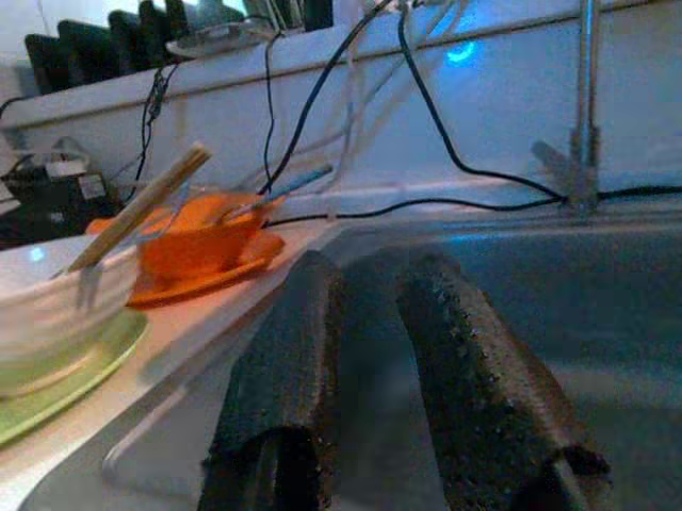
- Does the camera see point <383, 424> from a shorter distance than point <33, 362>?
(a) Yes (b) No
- b
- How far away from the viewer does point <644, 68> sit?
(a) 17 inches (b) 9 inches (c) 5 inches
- a
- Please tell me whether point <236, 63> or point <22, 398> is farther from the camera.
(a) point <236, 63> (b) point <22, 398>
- a
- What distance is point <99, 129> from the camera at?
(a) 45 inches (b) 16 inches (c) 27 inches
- c
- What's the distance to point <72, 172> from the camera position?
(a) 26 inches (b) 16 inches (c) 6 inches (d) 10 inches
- a
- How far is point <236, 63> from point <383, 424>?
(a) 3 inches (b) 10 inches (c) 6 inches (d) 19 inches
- d
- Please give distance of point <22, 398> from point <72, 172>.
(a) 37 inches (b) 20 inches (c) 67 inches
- b
